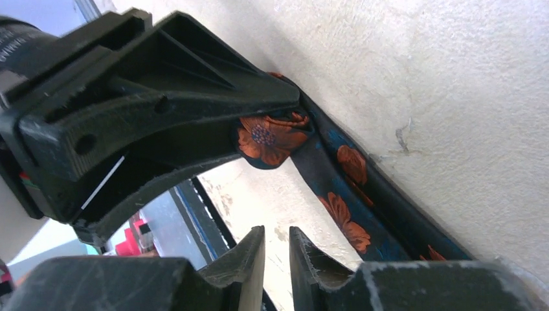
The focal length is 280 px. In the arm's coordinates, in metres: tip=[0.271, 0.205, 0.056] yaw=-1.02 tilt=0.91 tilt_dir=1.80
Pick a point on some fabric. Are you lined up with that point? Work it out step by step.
Fabric: at (390, 232)
Where the gripper would land, going straight down: (323, 200)
Gap right in the image ≈ 0.043 m
Gap up in the image ≈ 0.005 m, after correcting for the viewing angle (in raw pixels, the point is below the landing spot)
Image right, in the arm's axes = (cos(yaw), sin(yaw)) = (cos(-1.02), sin(-1.02)) = (0.523, -0.852)
Image up, in the arm's axes = (-sin(yaw), cos(yaw)) = (0.852, 0.523)
Move = gap right · image right + gap up · image up = 0.043 · (0.523, -0.852) + 0.005 · (0.852, 0.523) = (0.027, -0.034) m
Target = tip + move = (0.271, 0.205) + (0.027, -0.034) = (0.298, 0.171) m
Length of the move = √(0.027² + (-0.034)²) = 0.043 m
Lined up (within 0.02 m)? 0.043 ≥ 0.02, so no
